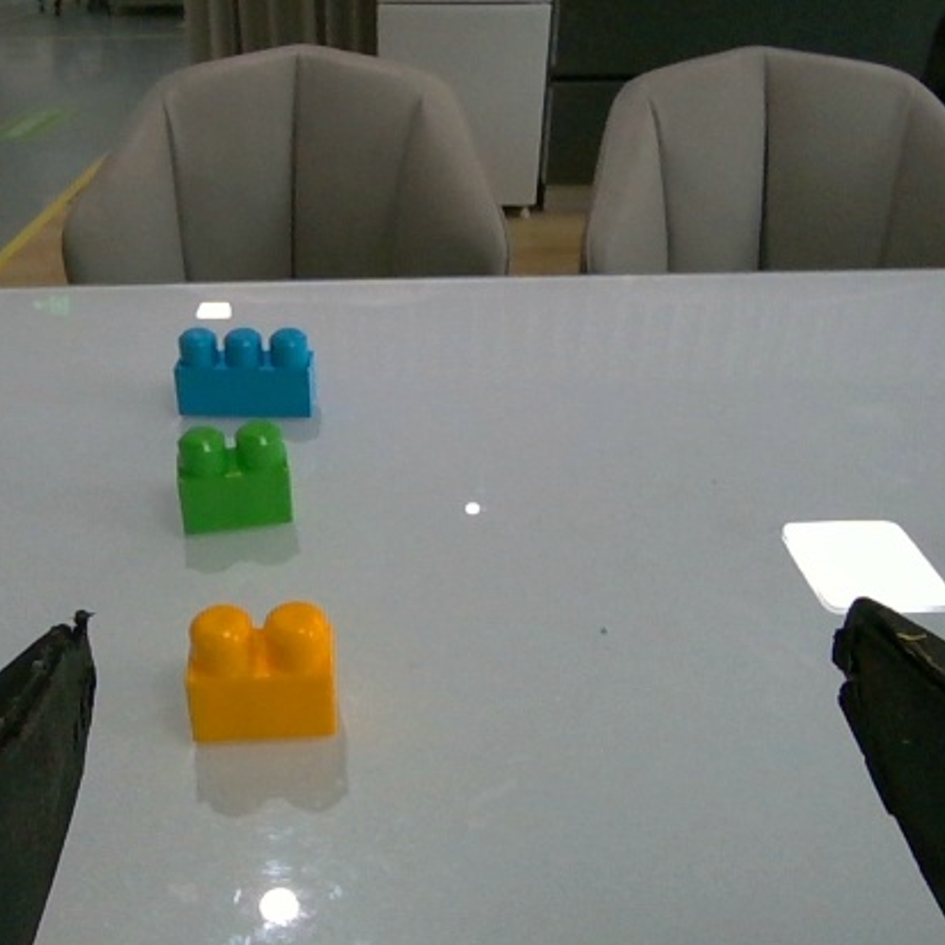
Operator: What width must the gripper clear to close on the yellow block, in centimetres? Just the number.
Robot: 6.2
